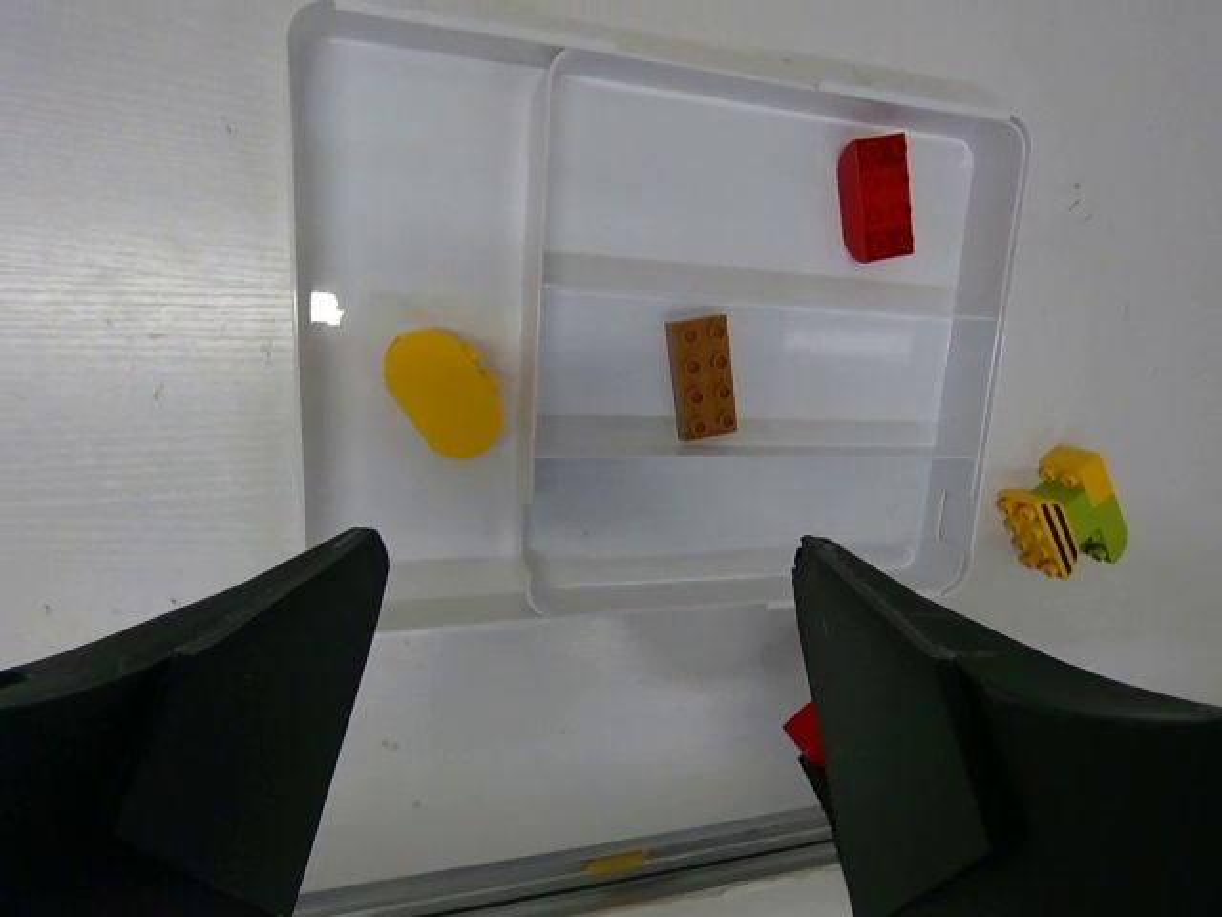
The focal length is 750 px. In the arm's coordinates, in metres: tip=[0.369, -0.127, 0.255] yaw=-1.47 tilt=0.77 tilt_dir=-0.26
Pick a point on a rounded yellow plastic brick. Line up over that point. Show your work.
Rounded yellow plastic brick: at (440, 383)
Going straight down, the gripper lands at: (454, 428)
Offset right in the picture ≈ -0.006 m
Offset up in the picture ≈ 0.021 m
Picture right, in the arm's axes = (cos(yaw), sin(yaw)) = (cos(-1.47), sin(-1.47)) = (0.101, -0.995)
Picture up, in the arm's axes = (-sin(yaw), cos(yaw)) = (0.995, 0.101)
Move = offset right * picture right + offset up * picture up = -0.006 * (0.101, -0.995) + 0.021 * (0.995, 0.101) = (0.020, 0.008) m
New position = tip + move = (0.369, -0.127) + (0.020, 0.008) = (0.389, -0.119) m
Distance to move = sqrt(0.020^2 + 0.008^2) = 0.022 m
Already lined up (within 0.02 m)? 0.022 >= 0.02, so no
